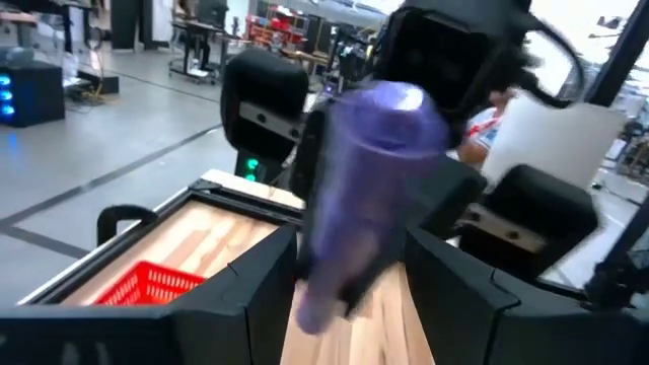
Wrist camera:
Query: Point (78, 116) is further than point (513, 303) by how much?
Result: It's 328.4 cm farther away.
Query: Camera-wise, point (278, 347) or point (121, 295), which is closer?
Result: Closer: point (278, 347)
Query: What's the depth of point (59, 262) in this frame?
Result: Close to 156.3 cm.
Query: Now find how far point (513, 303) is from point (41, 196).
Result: Estimated: 264.5 cm.
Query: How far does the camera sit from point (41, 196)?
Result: I'd say 200.1 cm.
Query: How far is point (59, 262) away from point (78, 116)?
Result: That's roughly 244.0 cm.
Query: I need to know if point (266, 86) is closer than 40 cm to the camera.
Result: Yes.
